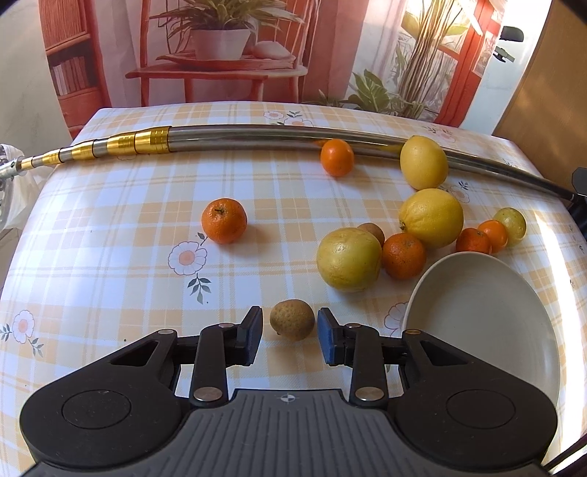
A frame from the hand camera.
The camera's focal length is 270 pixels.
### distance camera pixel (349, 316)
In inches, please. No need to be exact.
Maybe 8 in.

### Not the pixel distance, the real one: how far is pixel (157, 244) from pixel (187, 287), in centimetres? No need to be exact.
Just about 5 cm.

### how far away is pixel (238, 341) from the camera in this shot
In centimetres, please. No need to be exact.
Around 10 cm.

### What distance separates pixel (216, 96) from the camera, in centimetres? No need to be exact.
Maybe 62 cm.

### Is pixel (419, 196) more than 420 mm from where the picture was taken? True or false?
false

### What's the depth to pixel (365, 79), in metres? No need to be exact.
I'd estimate 0.59 m.

